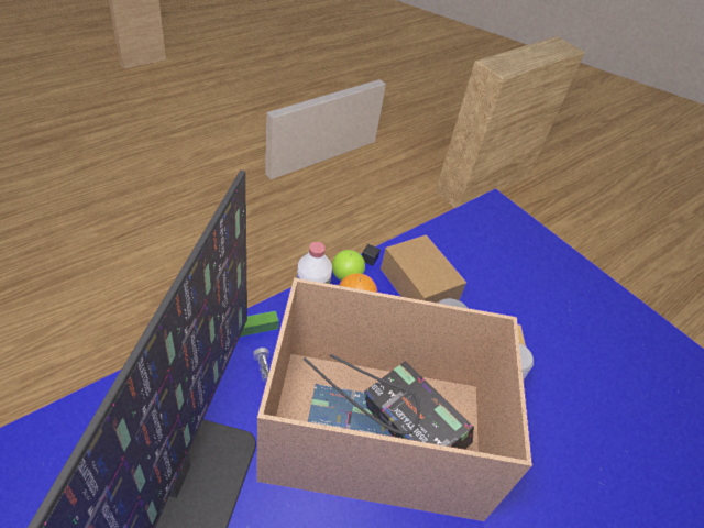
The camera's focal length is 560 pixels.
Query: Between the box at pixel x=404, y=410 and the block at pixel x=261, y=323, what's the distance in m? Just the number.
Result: 0.339
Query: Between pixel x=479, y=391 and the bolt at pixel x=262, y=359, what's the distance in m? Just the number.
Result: 0.416
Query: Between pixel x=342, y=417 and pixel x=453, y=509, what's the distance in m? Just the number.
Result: 0.236
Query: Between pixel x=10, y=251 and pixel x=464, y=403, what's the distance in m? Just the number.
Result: 1.746
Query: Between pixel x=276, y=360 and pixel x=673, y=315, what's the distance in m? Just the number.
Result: 1.959
